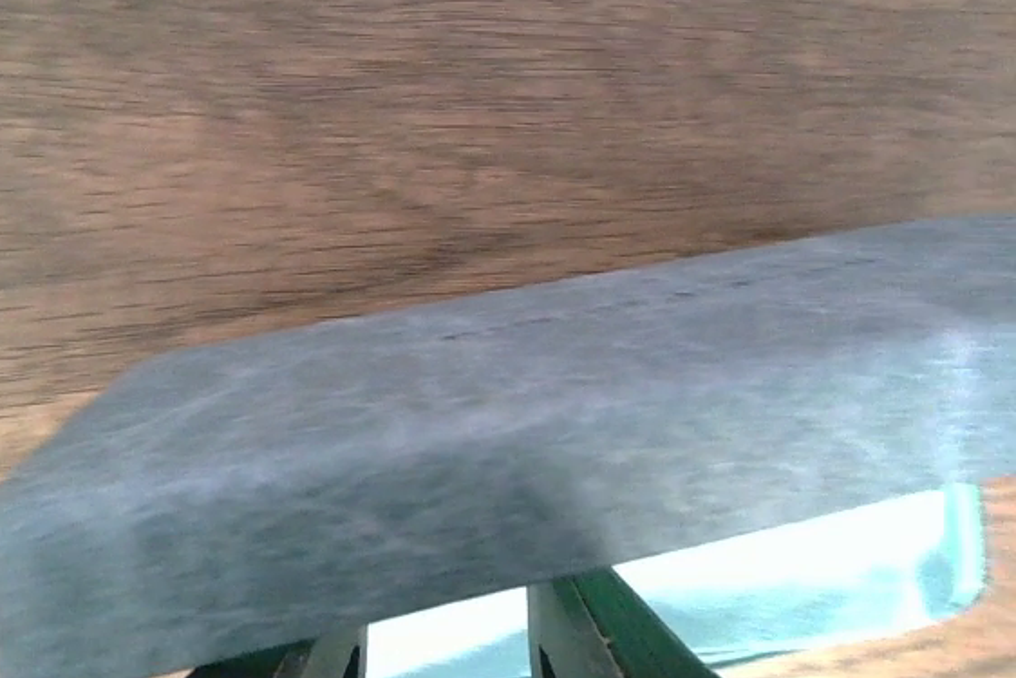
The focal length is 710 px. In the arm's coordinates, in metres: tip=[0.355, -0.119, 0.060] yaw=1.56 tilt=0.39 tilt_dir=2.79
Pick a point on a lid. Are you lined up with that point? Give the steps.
Lid: pixel (494, 433)
Where the gripper would land: (413, 461)
Error right in the image ≈ 0.000 m
Error up in the image ≈ 0.026 m
Image right, in the arm's axes = (cos(yaw), sin(yaw)) = (cos(1.56), sin(1.56)) = (0.011, 1.000)
Image up, in the arm's axes = (-sin(yaw), cos(yaw)) = (-1.000, 0.011)
Move = error right × image right + error up × image up = 0.000 × (0.011, 1.000) + 0.026 × (-1.000, 0.011) = (-0.026, 0.000) m
New position = tip + move = (0.355, -0.119) + (-0.026, 0.000) = (0.329, -0.119) m
Length of the move = √((-0.026)² + 0.000²) = 0.026 m
Lined up (within 0.02 m)? 0.026 ≥ 0.02, so no
